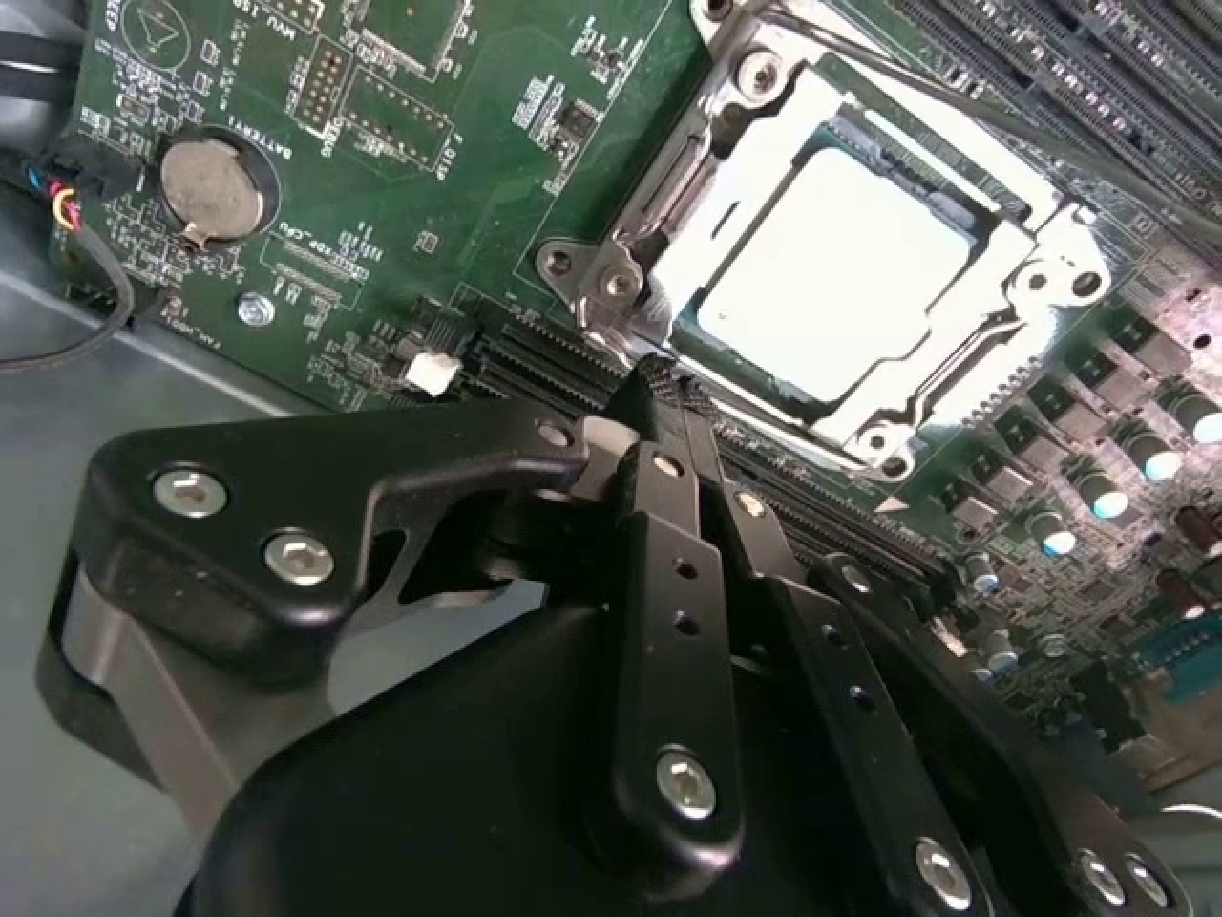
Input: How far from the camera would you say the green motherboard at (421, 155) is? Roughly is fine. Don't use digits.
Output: one hundred forty-eight millimetres
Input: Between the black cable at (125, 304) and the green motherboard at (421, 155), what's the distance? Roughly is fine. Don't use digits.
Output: sixty-eight millimetres
